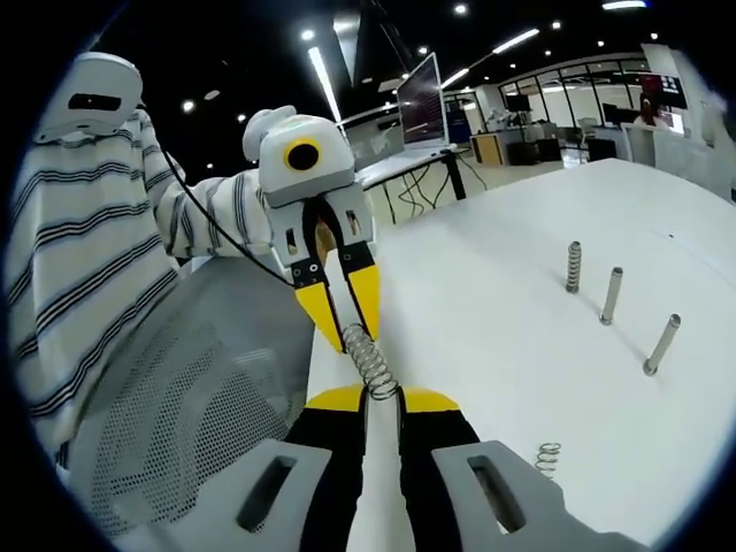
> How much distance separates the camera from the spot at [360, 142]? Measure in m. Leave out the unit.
5.275
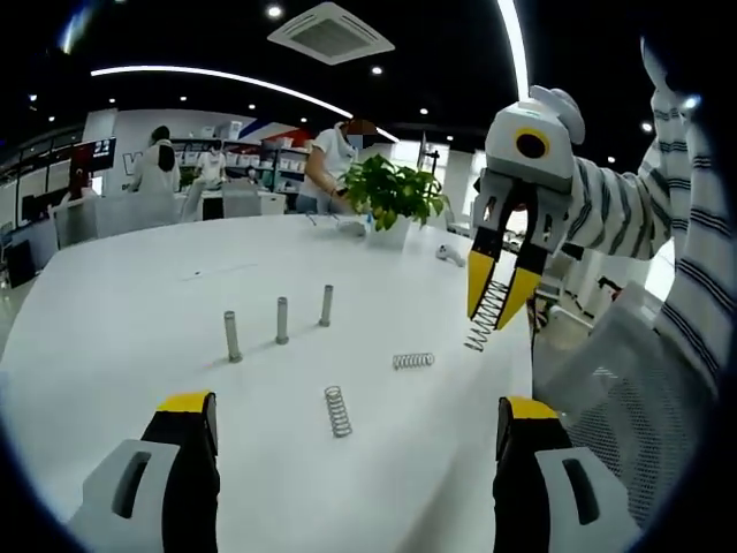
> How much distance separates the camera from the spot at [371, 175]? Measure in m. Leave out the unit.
0.785
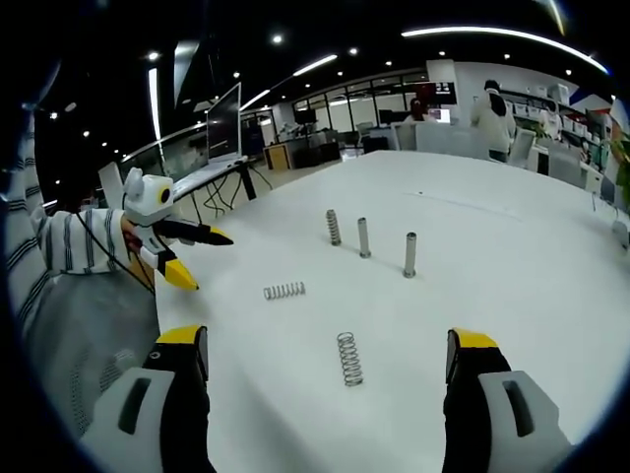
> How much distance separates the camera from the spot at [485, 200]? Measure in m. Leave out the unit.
0.379
